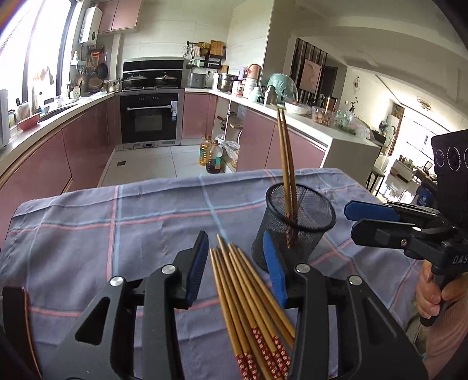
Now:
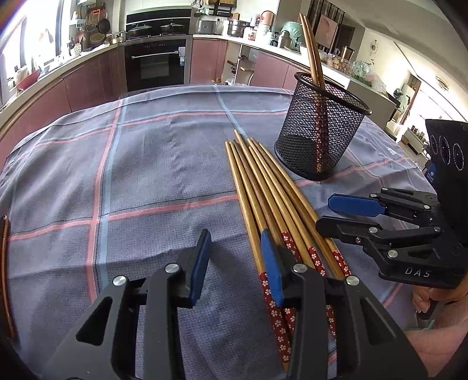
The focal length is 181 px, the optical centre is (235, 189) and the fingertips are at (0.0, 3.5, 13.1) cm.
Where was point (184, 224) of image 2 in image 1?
[180, 323]
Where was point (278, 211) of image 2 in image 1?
[250, 311]
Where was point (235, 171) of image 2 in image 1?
[217, 278]
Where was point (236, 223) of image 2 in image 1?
[218, 320]
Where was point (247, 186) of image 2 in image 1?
[226, 291]
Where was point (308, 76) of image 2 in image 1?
[281, 185]
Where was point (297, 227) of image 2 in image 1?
[264, 323]
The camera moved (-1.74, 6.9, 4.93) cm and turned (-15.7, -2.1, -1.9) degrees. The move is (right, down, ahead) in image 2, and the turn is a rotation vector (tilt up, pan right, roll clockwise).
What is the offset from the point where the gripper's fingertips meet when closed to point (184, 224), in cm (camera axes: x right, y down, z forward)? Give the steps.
In image 1: (180, 323)
Lens distortion: too large to triangulate
Estimated depth ≈ 13.3 cm
Right of the camera ≈ -3.9 cm
Down from the camera ≈ 2.7 cm
Offset = (right, down, depth) − fingertips = (-3.9, 2.7, 13.3) − (0.0, 3.5, 13.1) = (-3.9, -0.8, 0.2) cm
Between the fingers? maybe
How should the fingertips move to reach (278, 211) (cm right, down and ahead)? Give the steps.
In image 1: (250, 311)
Lens distortion: too large to triangulate
Estimated depth ≈ 15.1 cm
Right of the camera = (x − centre x) × depth ÷ focal length = (278 − 235) × 15.1 ÷ 181 = 3.6 cm
Down from the camera = (y − centre y) × depth ÷ focal length = (211 − 189) × 15.1 ÷ 181 = 1.8 cm
Offset = (right, down, depth) − fingertips = (3.6, 1.8, 15.1) − (0.0, 3.5, 13.1) = (3.6, -1.7, 2.0) cm
Between the fingers? no
